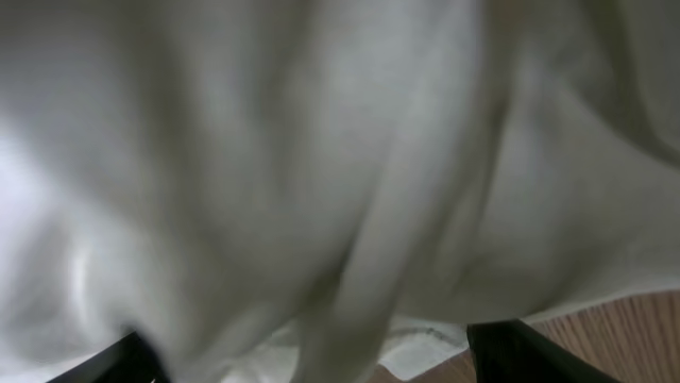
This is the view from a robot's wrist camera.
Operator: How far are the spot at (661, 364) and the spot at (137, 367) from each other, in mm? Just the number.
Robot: 179
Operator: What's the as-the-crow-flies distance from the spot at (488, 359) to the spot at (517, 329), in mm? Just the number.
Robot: 16
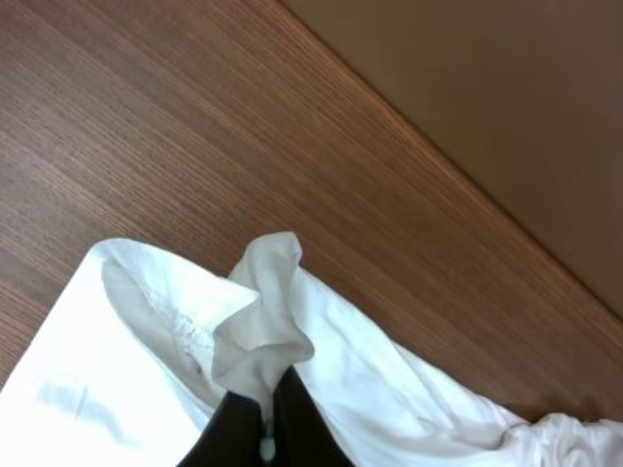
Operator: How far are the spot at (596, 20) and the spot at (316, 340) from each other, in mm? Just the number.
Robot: 220
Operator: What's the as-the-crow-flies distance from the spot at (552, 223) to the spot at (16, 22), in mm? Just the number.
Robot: 387
